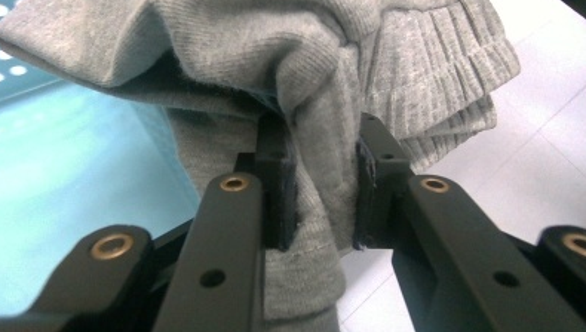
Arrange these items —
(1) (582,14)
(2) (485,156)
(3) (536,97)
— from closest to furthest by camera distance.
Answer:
1. (2) (485,156)
2. (3) (536,97)
3. (1) (582,14)

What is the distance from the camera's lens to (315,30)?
0.081 meters

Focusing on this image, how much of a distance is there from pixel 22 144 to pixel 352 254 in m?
0.262

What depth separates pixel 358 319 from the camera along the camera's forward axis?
23.7cm

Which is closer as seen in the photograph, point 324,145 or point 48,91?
point 324,145

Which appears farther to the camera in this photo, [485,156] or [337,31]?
[485,156]

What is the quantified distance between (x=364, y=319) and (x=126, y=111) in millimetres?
250

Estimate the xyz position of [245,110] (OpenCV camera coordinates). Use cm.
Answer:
(-1.5, -1.8, 10.6)

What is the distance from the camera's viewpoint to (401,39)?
13.6cm

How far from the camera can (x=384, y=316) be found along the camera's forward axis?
241mm

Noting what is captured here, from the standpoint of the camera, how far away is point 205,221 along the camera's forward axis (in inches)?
2.62

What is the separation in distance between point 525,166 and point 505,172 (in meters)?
0.029

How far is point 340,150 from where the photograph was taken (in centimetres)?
9.4

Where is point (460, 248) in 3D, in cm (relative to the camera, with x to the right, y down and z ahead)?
(3.2, 1.6, 6.1)

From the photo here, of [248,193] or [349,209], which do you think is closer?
[248,193]

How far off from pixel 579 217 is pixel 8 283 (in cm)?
47.5

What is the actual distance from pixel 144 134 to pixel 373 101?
0.200m

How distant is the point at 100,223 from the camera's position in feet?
0.749

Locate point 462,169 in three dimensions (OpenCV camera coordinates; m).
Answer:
(0.165, 0.004, 0.311)

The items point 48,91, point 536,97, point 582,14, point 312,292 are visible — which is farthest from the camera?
point 582,14

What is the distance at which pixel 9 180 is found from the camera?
0.226m

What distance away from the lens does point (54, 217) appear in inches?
8.77

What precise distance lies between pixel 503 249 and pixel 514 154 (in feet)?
1.087
